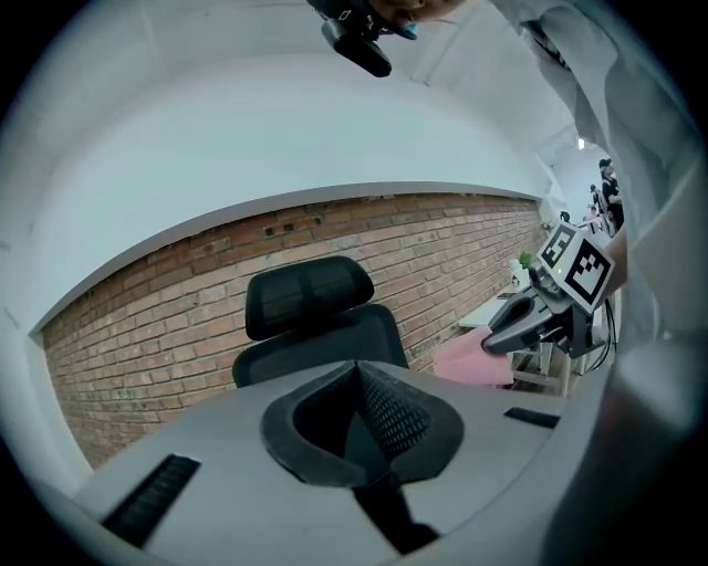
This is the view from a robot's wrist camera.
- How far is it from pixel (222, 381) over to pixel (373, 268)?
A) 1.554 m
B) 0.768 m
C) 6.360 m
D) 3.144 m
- B
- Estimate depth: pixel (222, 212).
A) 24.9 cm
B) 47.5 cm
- B
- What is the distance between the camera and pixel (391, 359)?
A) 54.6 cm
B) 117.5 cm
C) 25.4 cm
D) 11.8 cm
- A
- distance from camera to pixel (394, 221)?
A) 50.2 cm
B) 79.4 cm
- B
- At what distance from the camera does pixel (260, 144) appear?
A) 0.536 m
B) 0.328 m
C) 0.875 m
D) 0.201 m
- A
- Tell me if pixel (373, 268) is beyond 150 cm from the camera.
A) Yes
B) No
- B
